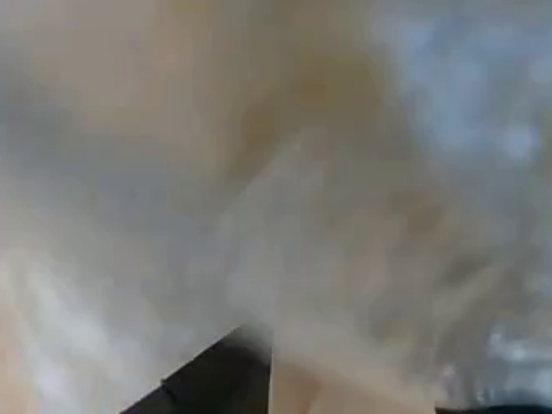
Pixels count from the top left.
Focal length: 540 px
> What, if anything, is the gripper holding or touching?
Unclear; the view is too blurred
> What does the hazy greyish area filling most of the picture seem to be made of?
Its material cannot be determined with confidence because the area is too blurred.
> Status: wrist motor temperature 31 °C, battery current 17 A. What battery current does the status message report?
17 A
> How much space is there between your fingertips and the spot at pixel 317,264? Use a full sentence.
Right now, the spot at pixel 317,264 is 0.02 m from the gripper tips.
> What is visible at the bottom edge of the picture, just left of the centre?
A dark, angular shape
